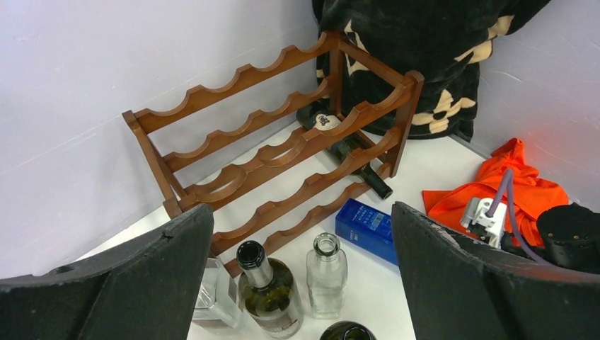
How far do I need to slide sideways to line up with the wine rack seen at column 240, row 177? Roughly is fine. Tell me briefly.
Roughly 83mm to the left for the wine rack.
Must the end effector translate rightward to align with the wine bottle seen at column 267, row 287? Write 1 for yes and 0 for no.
0
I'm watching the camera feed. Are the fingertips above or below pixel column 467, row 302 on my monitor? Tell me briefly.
The fingertips appear above pixel column 467, row 302 in the photo.
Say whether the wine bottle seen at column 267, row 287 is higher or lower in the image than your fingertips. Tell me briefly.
The wine bottle seen at column 267, row 287 is lower in the image.
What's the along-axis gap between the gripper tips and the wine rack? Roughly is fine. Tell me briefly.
Around 176mm forward.
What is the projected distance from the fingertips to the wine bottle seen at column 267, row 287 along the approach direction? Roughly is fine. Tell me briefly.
43mm forward.
